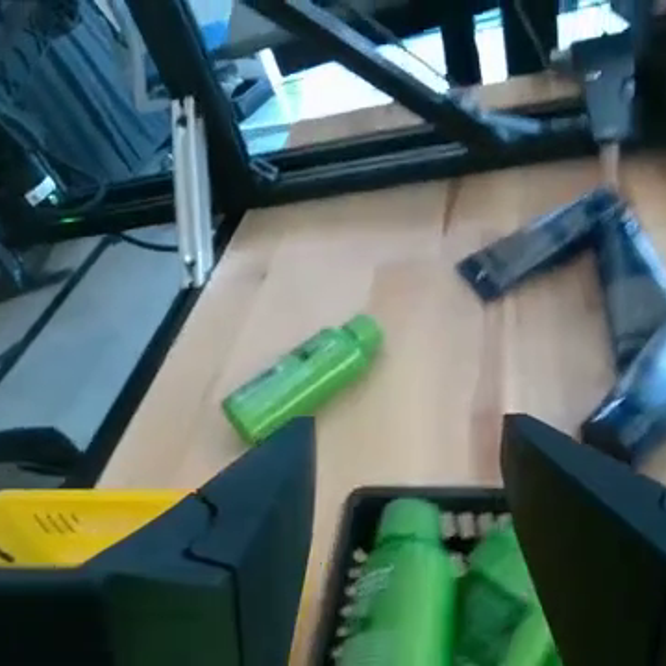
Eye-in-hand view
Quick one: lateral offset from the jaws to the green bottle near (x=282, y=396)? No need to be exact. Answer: Left by 5 cm.
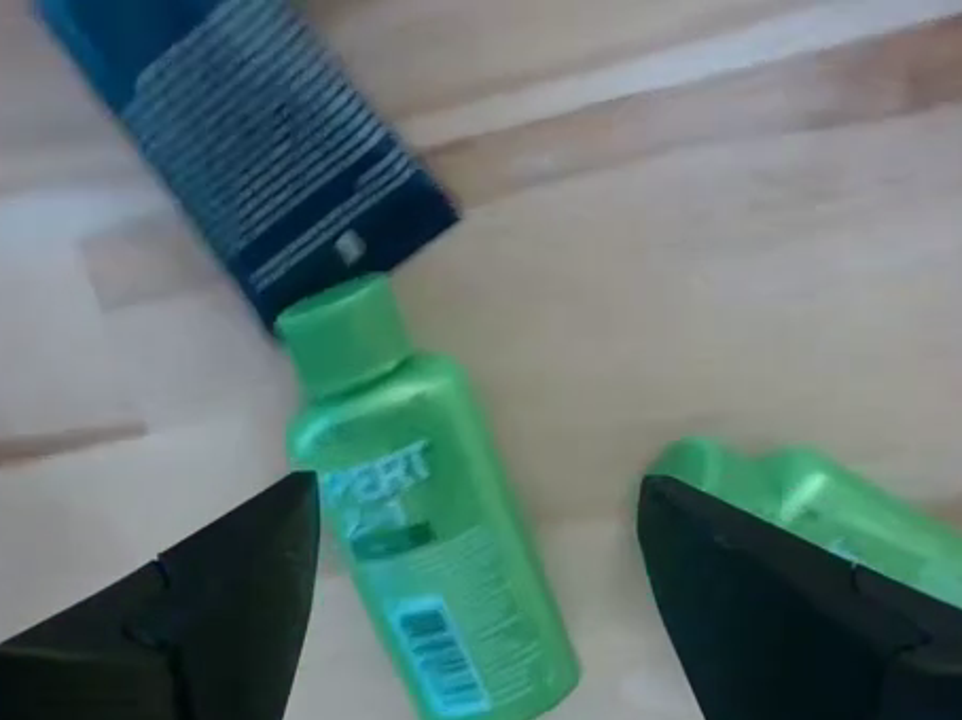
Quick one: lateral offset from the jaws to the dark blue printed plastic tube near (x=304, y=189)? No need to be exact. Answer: Left by 3 cm.
